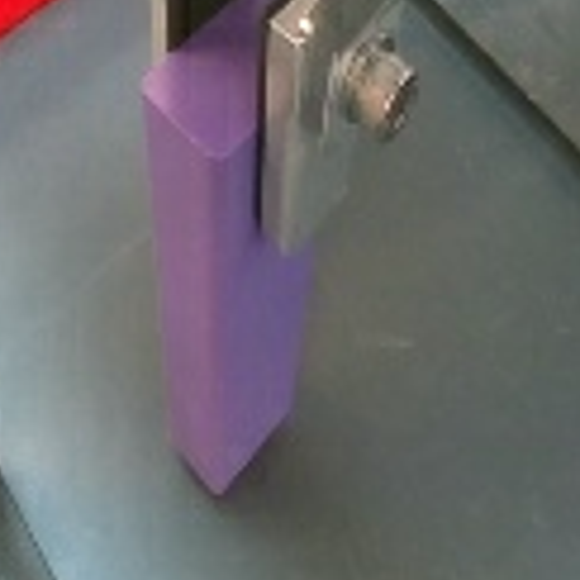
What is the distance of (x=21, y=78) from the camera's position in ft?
0.89

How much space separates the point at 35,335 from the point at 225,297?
9.5cm

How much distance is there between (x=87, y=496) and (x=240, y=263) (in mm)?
85

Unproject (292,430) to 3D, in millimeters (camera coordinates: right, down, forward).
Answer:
(0, 32, 225)

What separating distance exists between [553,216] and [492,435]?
72 mm

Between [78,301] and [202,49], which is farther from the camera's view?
[78,301]

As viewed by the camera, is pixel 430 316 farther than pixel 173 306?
Yes

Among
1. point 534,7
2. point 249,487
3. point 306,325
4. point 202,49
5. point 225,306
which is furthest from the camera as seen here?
point 534,7

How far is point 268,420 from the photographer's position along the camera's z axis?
0.706ft

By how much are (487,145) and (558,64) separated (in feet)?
0.11

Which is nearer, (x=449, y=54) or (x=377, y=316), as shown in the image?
(x=377, y=316)

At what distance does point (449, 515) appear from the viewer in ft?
0.72

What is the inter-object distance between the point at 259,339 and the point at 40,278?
3.57 inches

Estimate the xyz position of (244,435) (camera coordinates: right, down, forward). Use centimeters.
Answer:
(-1.3, 3.0, 20.7)

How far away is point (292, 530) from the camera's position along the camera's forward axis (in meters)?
0.21

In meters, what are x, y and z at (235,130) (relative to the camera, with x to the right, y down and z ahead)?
(-0.010, -0.022, 0.134)

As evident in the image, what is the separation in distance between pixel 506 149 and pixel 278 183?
0.547ft

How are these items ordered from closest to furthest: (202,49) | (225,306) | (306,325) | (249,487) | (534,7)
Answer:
(202,49), (225,306), (249,487), (306,325), (534,7)

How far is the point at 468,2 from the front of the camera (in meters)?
0.29

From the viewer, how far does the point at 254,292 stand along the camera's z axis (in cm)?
17.1

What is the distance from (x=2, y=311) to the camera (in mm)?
231

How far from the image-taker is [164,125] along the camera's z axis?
0.454ft

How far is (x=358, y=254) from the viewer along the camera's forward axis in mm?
254
